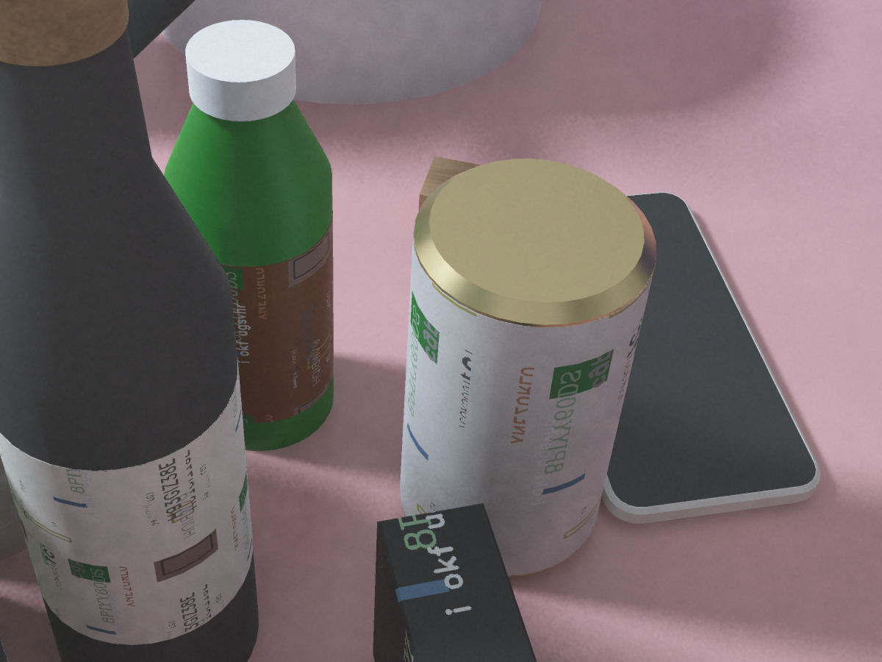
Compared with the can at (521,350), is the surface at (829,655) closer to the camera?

no

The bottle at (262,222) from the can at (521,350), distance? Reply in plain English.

Looks like 3.5 in.

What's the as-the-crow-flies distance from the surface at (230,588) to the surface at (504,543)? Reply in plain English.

About 3.5 in.

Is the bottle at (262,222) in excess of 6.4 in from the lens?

yes

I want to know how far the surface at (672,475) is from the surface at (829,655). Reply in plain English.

Close to 3.0 in.

